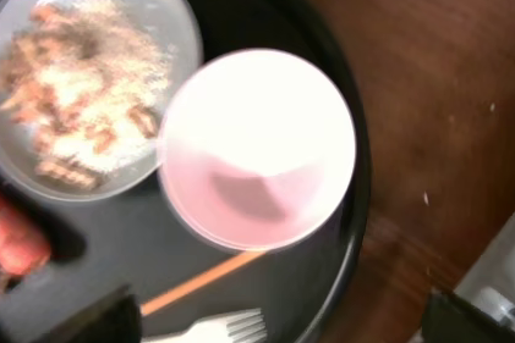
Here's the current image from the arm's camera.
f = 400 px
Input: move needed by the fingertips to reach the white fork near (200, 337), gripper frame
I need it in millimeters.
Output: I'd say 57 mm left, 152 mm down and 124 mm forward.
